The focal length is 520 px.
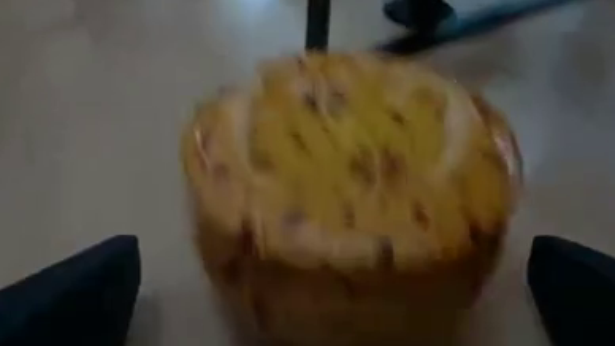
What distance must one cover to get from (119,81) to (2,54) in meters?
0.055

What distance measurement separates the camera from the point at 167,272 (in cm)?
12.0

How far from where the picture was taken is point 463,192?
0.287ft

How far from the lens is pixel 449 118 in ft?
0.328

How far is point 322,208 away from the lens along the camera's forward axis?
0.274 feet

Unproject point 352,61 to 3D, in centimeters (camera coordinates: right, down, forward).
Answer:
(1.0, -2.5, 11.4)

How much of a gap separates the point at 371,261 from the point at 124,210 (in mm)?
81

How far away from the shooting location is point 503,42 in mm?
207

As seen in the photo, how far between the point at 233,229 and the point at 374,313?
0.026 meters

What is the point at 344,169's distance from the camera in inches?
3.54

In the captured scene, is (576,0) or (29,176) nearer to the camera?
(29,176)

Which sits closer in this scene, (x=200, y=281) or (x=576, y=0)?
(x=200, y=281)

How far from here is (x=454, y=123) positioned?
0.325 feet

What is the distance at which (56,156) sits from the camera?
5.90 inches

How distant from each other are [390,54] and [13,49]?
14.8 cm

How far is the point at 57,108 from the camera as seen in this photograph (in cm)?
16.8

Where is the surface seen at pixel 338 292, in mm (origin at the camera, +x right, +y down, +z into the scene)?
(5, 19, 81)

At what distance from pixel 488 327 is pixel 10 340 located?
0.091 m

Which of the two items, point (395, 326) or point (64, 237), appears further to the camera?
point (64, 237)

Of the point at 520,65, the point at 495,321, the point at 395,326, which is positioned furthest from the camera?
the point at 520,65

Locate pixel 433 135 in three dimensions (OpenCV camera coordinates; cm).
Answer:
(2.3, -0.7, 9.6)

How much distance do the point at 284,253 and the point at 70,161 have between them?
9.7 centimetres

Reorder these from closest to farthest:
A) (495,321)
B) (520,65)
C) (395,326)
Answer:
(395,326) < (495,321) < (520,65)
